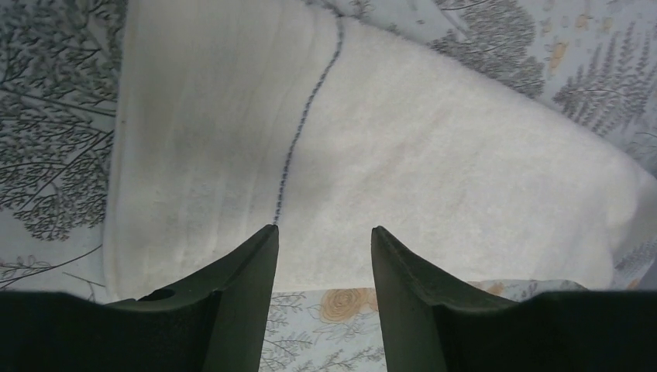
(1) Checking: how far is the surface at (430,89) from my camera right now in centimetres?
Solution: 18.1
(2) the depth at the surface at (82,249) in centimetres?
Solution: 14.3
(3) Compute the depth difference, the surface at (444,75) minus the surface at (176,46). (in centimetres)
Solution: 5.4
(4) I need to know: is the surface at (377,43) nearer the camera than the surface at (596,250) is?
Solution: Yep.
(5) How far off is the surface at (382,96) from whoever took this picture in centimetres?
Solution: 17.2
